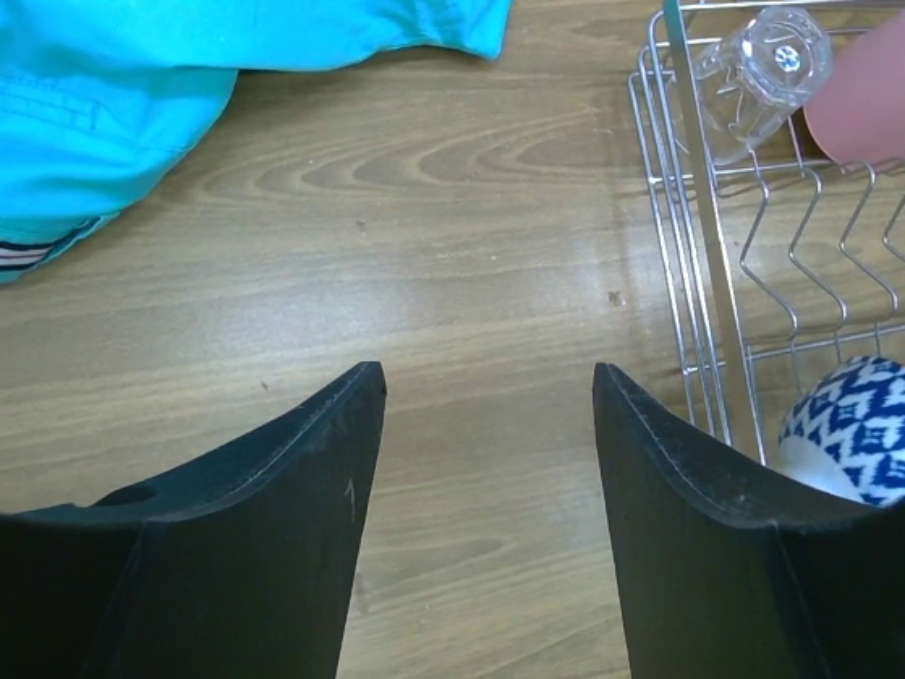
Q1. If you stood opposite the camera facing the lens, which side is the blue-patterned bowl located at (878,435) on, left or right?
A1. left

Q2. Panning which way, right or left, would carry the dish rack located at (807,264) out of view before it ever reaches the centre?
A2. left

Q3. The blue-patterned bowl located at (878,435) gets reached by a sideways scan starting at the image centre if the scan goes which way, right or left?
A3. right

